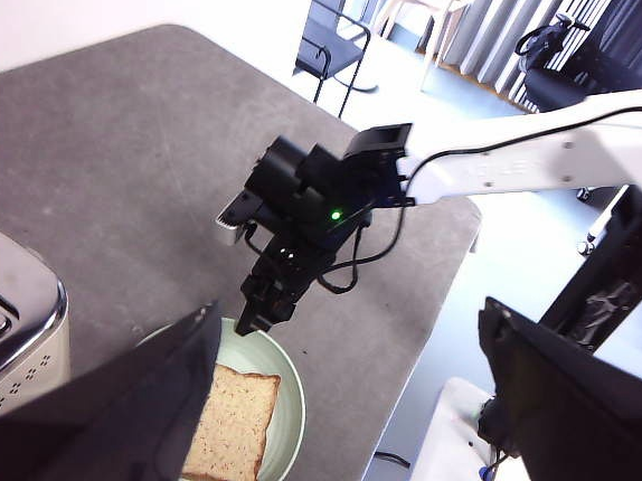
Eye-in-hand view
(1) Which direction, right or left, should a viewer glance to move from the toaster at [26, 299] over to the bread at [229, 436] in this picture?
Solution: Right
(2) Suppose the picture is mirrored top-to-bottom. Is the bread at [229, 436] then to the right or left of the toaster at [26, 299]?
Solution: Right
